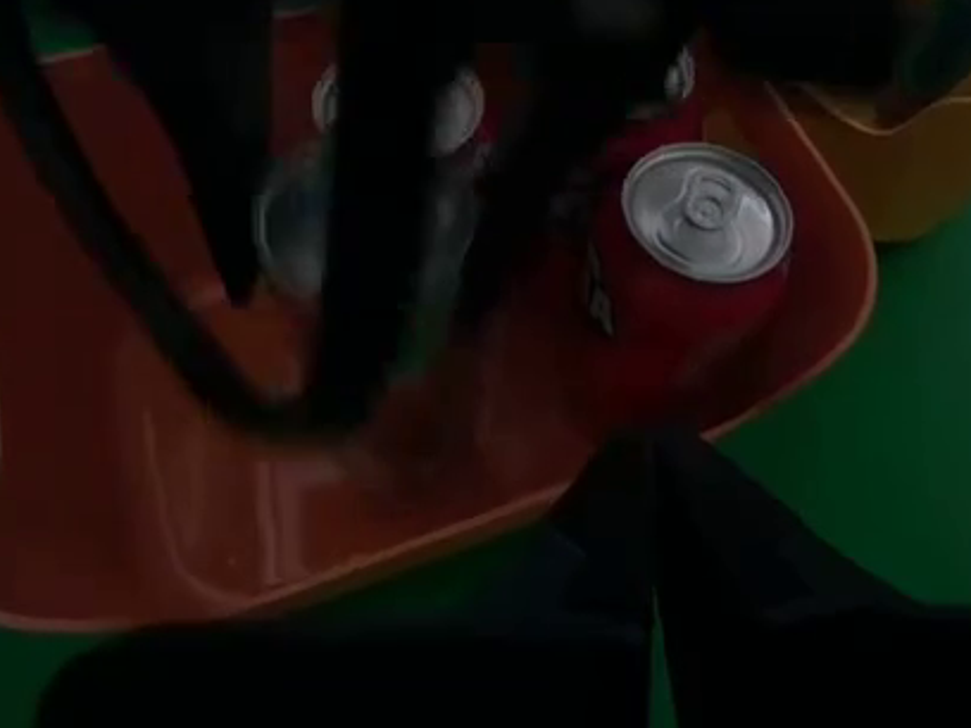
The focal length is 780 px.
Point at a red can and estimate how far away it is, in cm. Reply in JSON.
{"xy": [688, 248], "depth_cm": 23.5}
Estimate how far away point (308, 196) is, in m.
0.18
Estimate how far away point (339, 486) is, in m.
0.31
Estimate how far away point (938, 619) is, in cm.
3.6
